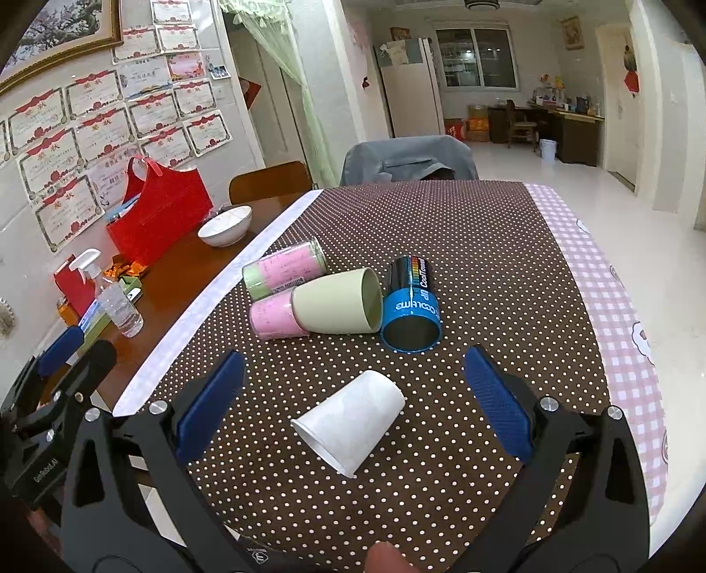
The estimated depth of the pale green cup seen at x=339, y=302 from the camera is 298 millimeters.
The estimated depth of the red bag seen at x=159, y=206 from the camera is 738 millimeters.
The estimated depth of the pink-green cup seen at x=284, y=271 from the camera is 406 millimeters.
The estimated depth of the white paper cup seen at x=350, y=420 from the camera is 190 millimeters.
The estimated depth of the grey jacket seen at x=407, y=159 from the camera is 918 millimeters.
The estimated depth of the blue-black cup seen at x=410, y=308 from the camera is 269 millimeters.
